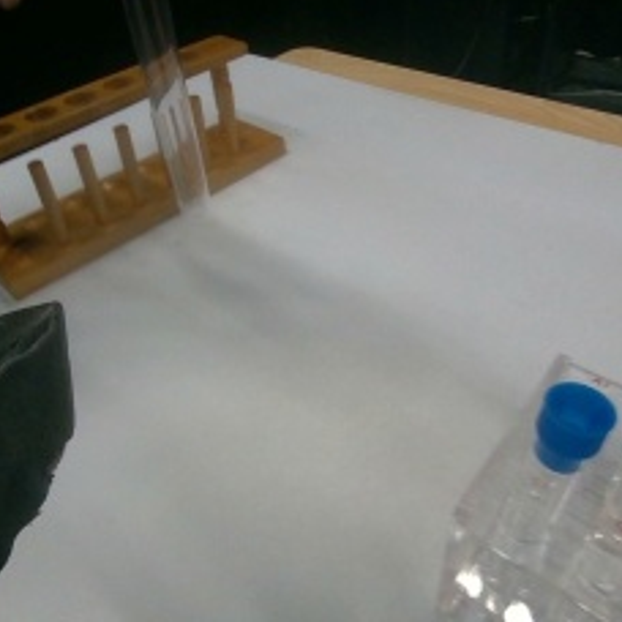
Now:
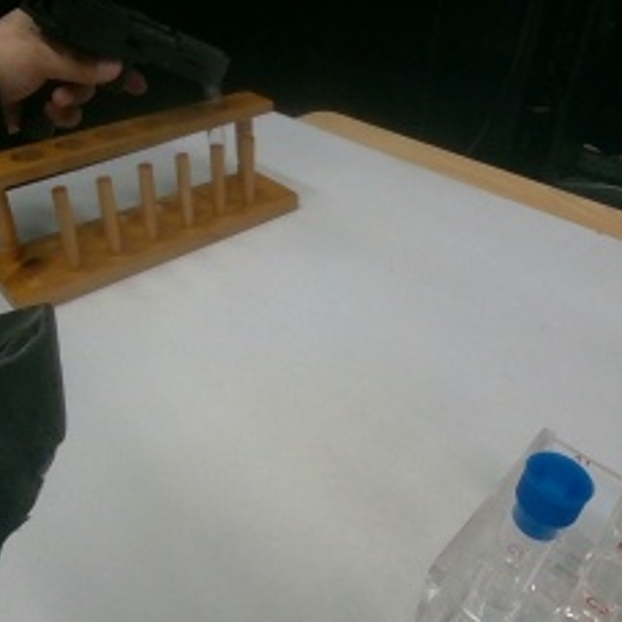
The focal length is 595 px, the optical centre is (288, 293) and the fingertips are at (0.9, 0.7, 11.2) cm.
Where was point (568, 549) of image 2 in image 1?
[594, 473]
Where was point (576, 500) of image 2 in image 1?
[599, 430]
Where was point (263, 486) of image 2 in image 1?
[279, 441]
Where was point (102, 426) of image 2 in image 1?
[111, 399]
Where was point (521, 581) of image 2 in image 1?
[548, 513]
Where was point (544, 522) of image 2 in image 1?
[566, 455]
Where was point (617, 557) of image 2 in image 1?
out of view
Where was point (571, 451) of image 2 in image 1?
[589, 375]
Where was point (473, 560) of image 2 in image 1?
[497, 496]
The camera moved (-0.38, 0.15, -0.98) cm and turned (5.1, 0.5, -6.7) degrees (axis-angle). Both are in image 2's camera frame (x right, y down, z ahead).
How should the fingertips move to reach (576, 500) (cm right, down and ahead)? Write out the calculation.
Match in image 1: (599, 430)
Lens distortion: small
Corrected for the turn = (599, 430) rotated by (-5.1, -0.5, 6.7) degrees = (579, 523)
Disparity in y = 523 - 500 = 23 px
Pixels from centre = 523 - 293 = 230 px
Depth = (focal length × move down - pixels from centre × move ahead) / disparity = (595 × 0.15 - 230 × (-0.98)) / 23 = (89.25 - (-225.4)) / 23 = 314.65 / 23 = 13.7 cm
Right of the camera = (x - centre x) × depth / focal length = (576 - 288) × 13.7 / 595 = 6.6 cm
Down from the camera = (y - centre y) × depth / focal length = (500 - 293) × 13.7 / 595 = 4.8 cm
From the fingertips = (right, down, depth) - fingertips = (6.6, 4.8, 13.7) - (0.9, 0.7, 11.2) = (5.7, 4.1, 2.5) cm
Is that point where the fingertips would close? no
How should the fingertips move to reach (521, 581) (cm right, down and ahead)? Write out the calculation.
Match in image 1: (548, 513)
Lens distortion: small
Corrected for the turn = (548, 513) rotated by (-5.1, -0.5, 6.7) degrees = (521, 605)
Disparity in y = 605 - 581 = 24 px
Pixels from centre = 605 - 293 = 312 px
Depth = (focal length × move down - pixels from centre × move ahead) / disparity = (595 × 0.15 - 312 × (-0.98)) / 24 = (89.25 - (-305.76)) / 24 = 395.01 / 24 = 16.5 cm
Right of the camera = (x - centre x) × depth / focal length = (521 - 288) × 16.5 / 595 = 6.5 cm
Down from the camera = (y - centre y) × depth / focal length = (581 - 293) × 16.5 / 595 = 8.0 cm
From the fingertips = (right, down, depth) - fingertips = (6.5, 8.0, 16.5) - (0.9, 0.7, 11.2) = (5.6, 7.3, 5.3) cm
Is that point where the fingertips would close? no
